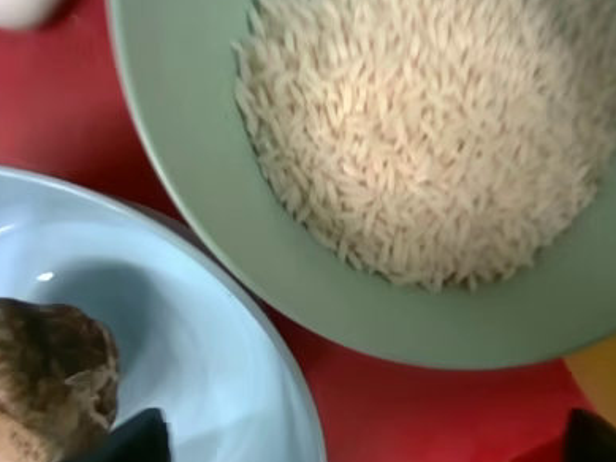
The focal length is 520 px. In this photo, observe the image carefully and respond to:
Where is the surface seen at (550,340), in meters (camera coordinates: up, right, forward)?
(-0.021, 0.046, 0.093)

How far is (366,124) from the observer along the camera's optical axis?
112 mm

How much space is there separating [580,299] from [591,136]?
1.60 inches

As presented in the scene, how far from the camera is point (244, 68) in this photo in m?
0.112

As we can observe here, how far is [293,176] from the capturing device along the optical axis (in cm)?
11.4

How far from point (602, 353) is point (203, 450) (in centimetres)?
10.5

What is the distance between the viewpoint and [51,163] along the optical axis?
13.0cm

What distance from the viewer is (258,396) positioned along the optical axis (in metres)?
0.133

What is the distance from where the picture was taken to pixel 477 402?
0.472ft

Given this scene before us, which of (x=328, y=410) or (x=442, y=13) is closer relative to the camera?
(x=442, y=13)

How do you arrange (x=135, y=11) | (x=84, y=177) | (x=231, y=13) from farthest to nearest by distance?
(x=84, y=177) > (x=231, y=13) > (x=135, y=11)

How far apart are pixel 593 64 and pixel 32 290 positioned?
0.145m

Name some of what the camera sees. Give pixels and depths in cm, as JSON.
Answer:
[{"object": "smaller blue dish", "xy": [217, 323], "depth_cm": 13.4}]

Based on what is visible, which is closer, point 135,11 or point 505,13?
point 135,11

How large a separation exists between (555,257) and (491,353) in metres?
0.034

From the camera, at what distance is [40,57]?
4.94 inches

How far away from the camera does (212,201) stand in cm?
9.3

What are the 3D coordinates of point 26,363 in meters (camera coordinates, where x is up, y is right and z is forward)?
(-0.027, -0.056, 0.109)
